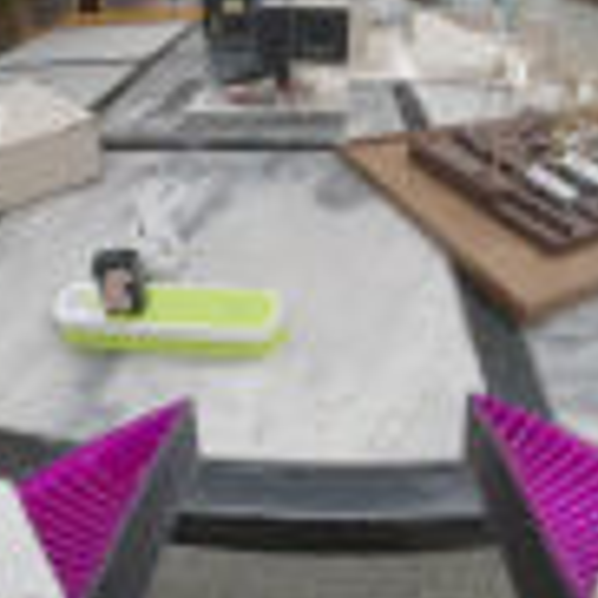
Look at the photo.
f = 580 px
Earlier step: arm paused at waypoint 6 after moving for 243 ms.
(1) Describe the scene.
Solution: A gripper with magenta ridged inner faces is held over a marble-patterned tabletop with dark edges. On it sit a green and white power strip with a small dark plug-like block and a bundled white cord. A brown tray holding a dark brown item is on the right, and more tables and objects are blurred in the background.
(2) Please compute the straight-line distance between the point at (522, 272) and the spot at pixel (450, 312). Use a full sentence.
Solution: The Euclidean distance from the point at (522, 272) to the spot at pixel (450, 312) measures 102 mm.
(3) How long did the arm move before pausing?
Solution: 243 ms
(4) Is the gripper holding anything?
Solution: No, it's empty.
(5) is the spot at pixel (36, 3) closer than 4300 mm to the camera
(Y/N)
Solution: Y
